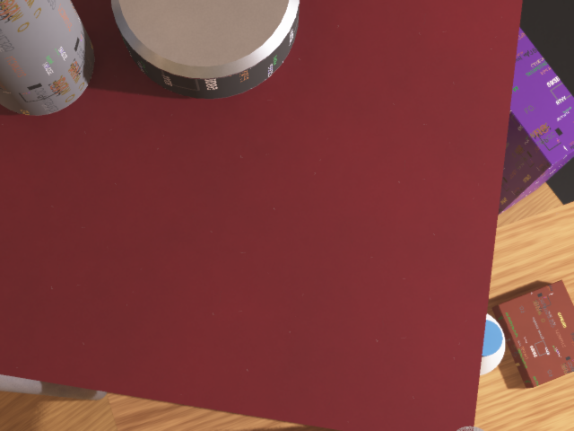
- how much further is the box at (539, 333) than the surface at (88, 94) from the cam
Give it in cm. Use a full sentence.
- From the viewpoint, the box at (539, 333) is farther than the surface at (88, 94) by approximately 47.0 cm.
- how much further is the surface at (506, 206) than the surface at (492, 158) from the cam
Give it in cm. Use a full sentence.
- From the viewpoint, the surface at (506, 206) is farther than the surface at (492, 158) by approximately 48.9 cm.
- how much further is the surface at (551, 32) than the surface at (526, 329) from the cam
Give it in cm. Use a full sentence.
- From the viewpoint, the surface at (551, 32) is farther than the surface at (526, 329) by approximately 91.1 cm.
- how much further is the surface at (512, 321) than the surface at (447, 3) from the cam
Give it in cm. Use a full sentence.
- From the viewpoint, the surface at (512, 321) is farther than the surface at (447, 3) by approximately 46.1 cm.
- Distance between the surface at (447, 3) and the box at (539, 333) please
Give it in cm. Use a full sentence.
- Between the surface at (447, 3) and the box at (539, 333), the distance is 53.6 cm.
